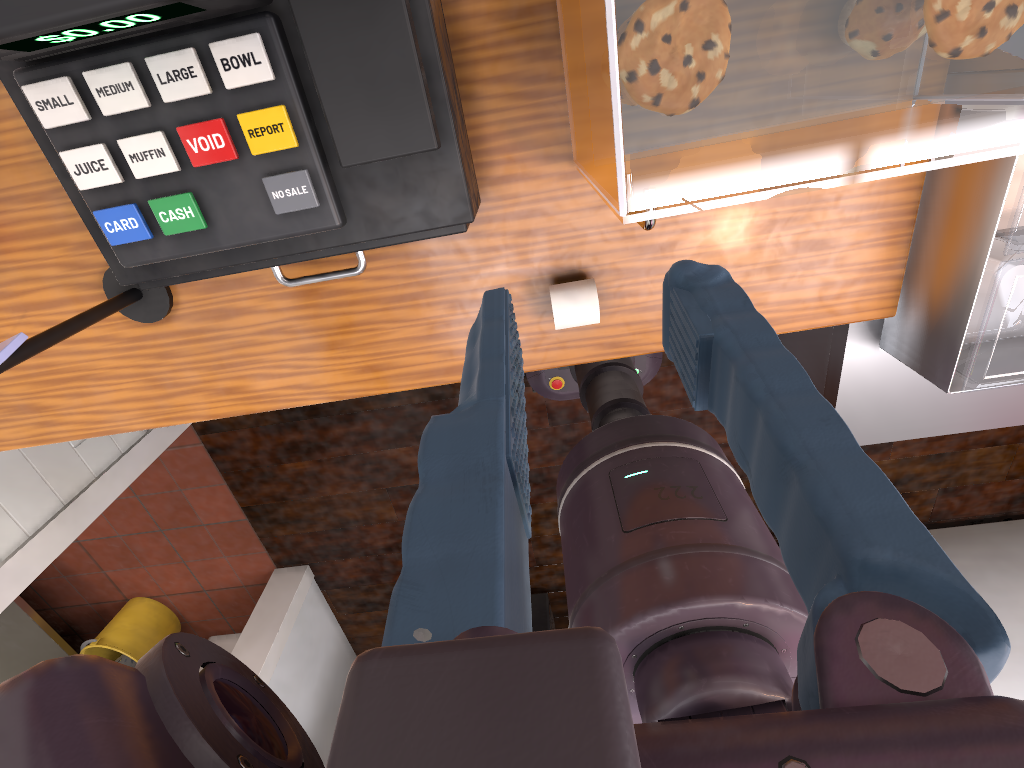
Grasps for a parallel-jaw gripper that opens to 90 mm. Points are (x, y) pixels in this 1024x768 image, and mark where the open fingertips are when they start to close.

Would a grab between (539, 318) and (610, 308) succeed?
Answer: Yes

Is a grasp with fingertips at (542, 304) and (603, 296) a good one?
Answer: Yes

